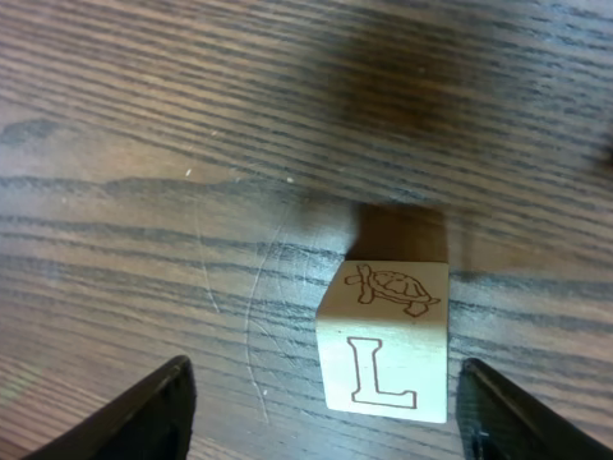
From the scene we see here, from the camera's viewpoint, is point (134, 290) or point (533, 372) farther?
point (134, 290)

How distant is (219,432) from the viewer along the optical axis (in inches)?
6.77

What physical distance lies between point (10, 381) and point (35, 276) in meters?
0.073

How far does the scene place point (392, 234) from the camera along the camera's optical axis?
0.116 meters

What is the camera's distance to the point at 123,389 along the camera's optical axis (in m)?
0.180

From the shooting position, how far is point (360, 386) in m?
0.100

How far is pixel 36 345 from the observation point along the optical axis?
18.7cm

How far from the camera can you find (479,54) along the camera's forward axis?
0.092 metres

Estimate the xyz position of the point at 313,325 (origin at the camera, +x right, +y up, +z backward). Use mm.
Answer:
(2, -31, -136)

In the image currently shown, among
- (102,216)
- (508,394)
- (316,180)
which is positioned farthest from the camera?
(102,216)

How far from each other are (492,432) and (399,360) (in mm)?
24

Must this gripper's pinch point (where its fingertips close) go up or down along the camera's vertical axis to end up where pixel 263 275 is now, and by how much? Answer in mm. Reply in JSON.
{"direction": "up", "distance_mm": 20}

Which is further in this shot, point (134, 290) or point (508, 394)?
point (134, 290)

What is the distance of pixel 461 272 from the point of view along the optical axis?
4.47 inches

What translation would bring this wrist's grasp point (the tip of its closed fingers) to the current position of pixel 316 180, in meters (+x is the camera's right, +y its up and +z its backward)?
(-0.001, 0.048, -0.022)

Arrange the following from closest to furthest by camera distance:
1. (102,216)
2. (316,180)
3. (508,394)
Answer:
(508,394), (316,180), (102,216)

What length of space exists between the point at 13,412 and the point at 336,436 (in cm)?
17.2

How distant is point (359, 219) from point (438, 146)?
2.9 centimetres

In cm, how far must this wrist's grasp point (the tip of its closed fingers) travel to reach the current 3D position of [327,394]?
1.3

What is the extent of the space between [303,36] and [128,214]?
0.083 metres

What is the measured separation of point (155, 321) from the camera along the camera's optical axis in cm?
15.8

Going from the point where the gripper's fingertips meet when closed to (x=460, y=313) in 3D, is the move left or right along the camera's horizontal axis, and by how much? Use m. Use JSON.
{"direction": "right", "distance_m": 0.041}

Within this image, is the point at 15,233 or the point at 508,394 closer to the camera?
the point at 508,394

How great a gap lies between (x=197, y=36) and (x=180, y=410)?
0.093 metres

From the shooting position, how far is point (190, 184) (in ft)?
0.426

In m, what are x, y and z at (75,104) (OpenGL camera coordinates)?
(-0.072, 0.039, -0.131)

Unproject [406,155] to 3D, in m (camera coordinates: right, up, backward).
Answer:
(0.026, 0.019, -0.106)
